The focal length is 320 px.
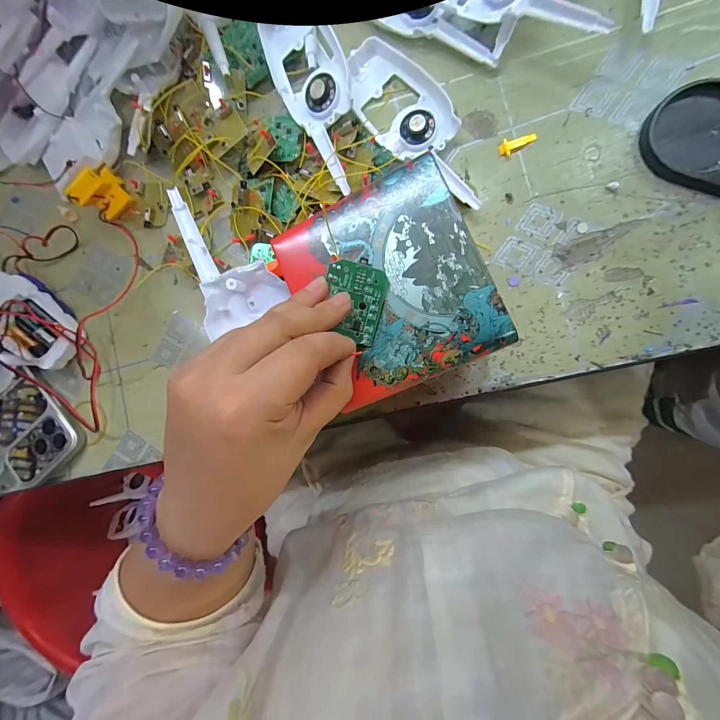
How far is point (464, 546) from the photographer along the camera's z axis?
0.713 ft

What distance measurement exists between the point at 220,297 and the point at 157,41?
26.0cm

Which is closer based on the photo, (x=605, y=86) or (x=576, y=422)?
(x=605, y=86)

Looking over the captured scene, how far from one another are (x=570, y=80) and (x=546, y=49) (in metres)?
0.03

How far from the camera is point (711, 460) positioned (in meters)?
0.76

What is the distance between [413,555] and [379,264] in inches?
7.59

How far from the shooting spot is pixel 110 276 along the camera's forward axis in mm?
334

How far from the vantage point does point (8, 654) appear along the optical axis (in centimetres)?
64.2

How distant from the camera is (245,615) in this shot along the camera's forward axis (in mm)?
243

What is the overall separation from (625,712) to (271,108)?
468 millimetres

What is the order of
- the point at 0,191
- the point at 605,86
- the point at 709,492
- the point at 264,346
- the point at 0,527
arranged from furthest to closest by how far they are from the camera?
the point at 709,492 → the point at 0,527 → the point at 0,191 → the point at 605,86 → the point at 264,346

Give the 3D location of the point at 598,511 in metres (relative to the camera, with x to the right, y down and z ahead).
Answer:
(0.210, 0.133, 0.282)

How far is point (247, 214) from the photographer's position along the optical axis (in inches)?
11.36

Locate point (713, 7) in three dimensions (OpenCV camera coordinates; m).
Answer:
(0.256, -0.254, 0.231)

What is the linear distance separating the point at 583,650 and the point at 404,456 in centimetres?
20.5

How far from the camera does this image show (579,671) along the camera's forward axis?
0.15 meters

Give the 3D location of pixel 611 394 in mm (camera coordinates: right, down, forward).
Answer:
(274, 37, 349)

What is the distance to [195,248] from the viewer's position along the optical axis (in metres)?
0.20

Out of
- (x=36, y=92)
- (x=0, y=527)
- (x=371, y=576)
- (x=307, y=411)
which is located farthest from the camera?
(x=0, y=527)

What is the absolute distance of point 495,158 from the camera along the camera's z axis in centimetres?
26.0

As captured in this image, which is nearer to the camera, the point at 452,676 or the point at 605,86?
the point at 452,676

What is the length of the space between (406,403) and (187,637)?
22.1 centimetres

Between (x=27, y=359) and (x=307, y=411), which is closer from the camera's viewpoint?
(x=307, y=411)
